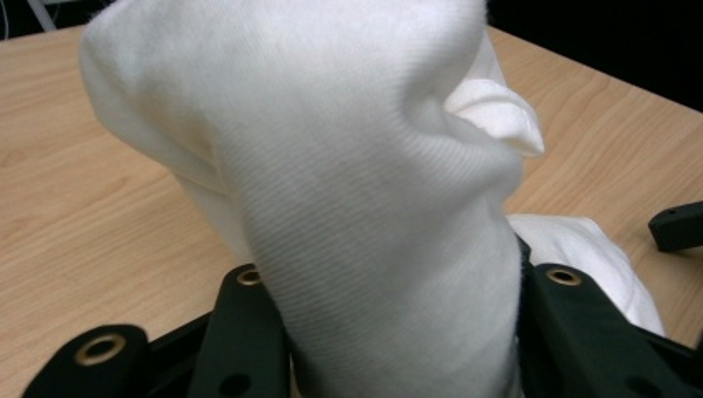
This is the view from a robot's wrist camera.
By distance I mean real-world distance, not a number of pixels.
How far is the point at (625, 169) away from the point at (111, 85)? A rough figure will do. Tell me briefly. I get 28 cm.
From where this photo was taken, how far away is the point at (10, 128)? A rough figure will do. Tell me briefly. I'd estimate 23 cm.
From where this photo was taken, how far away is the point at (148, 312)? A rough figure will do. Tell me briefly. About 15 cm.
